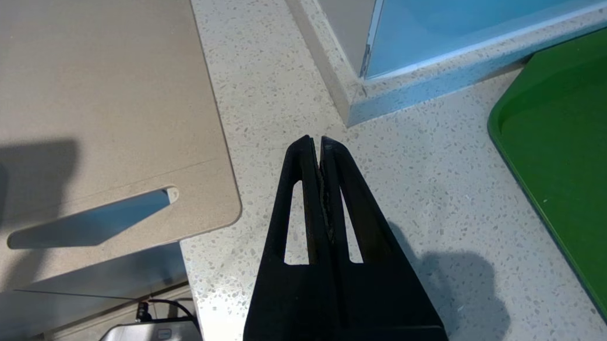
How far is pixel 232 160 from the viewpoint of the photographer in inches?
13.07

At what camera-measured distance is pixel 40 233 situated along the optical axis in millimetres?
305

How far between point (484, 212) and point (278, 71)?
0.221m

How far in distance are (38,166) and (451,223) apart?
0.363 metres

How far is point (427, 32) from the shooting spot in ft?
0.907

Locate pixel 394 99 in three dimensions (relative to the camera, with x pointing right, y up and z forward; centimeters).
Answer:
(7.6, 6.0, 32.0)

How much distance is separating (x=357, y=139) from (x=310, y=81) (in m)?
0.076

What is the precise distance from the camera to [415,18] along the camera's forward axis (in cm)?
25.6

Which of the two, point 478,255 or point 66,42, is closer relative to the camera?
point 478,255

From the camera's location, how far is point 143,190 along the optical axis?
317 mm

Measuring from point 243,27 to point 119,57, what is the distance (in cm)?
13.3

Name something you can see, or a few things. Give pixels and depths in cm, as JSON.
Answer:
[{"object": "green tray", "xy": [589, 153], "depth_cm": 32.2}]

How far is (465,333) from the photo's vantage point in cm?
27.2

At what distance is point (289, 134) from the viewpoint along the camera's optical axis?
0.339 meters

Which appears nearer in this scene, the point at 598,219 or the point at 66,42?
the point at 598,219

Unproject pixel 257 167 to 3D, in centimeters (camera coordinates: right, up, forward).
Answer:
(-4.1, 0.2, 32.7)

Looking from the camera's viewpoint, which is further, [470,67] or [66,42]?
[66,42]

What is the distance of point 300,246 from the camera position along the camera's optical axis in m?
0.302
